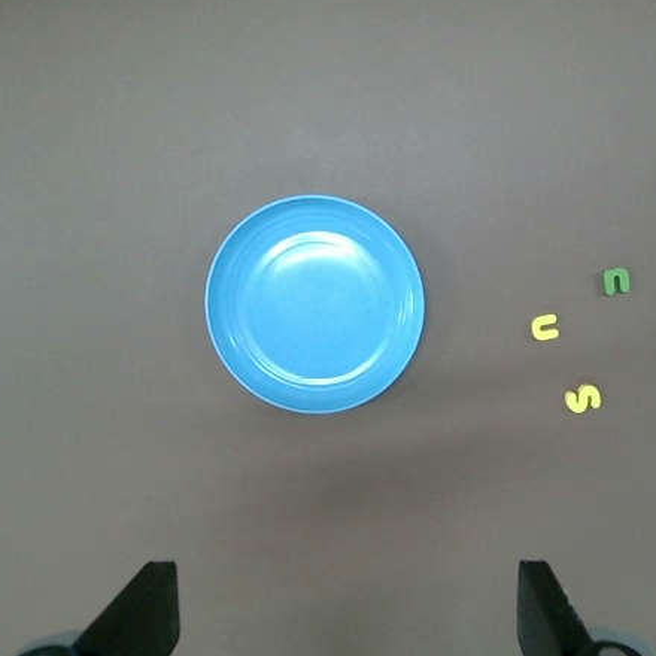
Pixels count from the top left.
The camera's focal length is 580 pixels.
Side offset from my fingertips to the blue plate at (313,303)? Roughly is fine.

left by 58 mm

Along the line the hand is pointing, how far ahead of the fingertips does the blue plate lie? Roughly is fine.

approximately 382 mm

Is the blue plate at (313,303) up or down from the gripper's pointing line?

up

